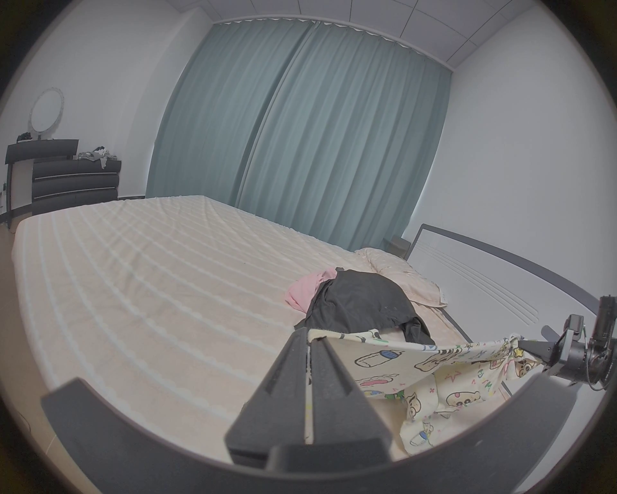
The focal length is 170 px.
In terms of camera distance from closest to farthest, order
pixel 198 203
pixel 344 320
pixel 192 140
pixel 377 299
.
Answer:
pixel 344 320
pixel 377 299
pixel 198 203
pixel 192 140

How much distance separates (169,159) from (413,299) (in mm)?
2780

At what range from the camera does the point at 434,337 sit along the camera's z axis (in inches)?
20.69

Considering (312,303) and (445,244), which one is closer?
(312,303)

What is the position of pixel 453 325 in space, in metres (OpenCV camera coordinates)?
(0.744, 0.403, 0.625)

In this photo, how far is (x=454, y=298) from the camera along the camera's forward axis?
0.700 m

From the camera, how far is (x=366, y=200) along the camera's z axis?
59.52 inches

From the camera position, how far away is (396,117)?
4.145 feet

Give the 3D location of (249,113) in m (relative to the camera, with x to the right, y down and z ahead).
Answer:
(-0.590, -1.364, 1.365)

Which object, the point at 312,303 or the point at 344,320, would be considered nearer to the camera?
the point at 344,320

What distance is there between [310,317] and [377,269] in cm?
69.3

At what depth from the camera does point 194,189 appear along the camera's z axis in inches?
64.28

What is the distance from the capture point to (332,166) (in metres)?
1.447

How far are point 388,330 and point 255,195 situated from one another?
1.573 metres

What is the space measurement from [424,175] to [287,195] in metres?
1.411

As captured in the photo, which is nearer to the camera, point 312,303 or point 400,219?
point 312,303

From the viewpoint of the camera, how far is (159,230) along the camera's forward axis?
0.543 m

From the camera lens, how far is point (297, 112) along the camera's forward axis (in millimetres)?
1337

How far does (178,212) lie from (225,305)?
2.482 feet

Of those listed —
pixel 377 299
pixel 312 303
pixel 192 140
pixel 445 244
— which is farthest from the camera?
pixel 192 140

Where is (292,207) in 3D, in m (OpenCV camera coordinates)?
(-0.146, -0.377, 1.591)

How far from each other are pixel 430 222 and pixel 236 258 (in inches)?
56.84

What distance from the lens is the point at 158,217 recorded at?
63.8cm
